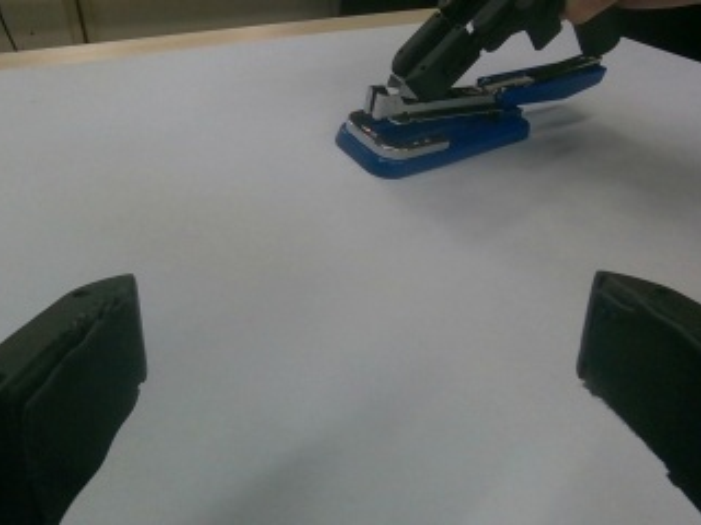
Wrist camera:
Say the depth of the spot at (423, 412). roughly 16.8 centimeters
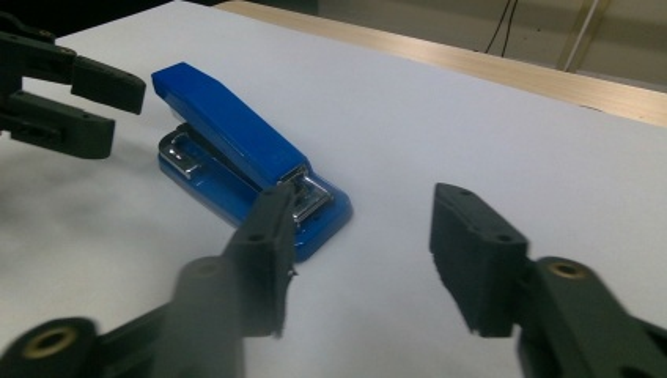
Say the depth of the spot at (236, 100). roughly 18.1 centimeters
